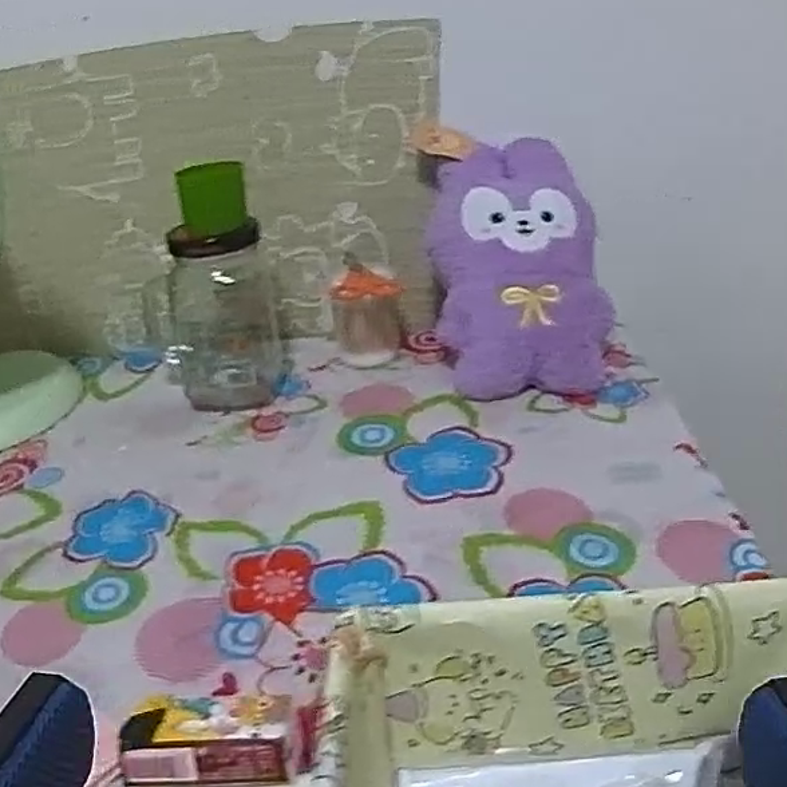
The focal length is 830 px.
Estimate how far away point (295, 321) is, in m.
0.749
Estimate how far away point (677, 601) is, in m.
0.285
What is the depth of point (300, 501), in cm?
52.2
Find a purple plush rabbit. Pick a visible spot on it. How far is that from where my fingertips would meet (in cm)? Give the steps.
Where the fingertips would meet: at (420, 682), depth: about 12.9 cm
Purple plush rabbit: at (513, 234), depth: about 61.2 cm
Ahead = object depth - fingertip depth = 61.2 - 12.9 = 48.3 cm
Right of the fingertips: about 7.5 cm
Down from the fingertips: about -20.4 cm
Total distance = sqrt(ahead^2 + right^2 + down^2) = sqrt(48.3^2 + 7.5^2 + (-20.4)^2) = 53.0 cm
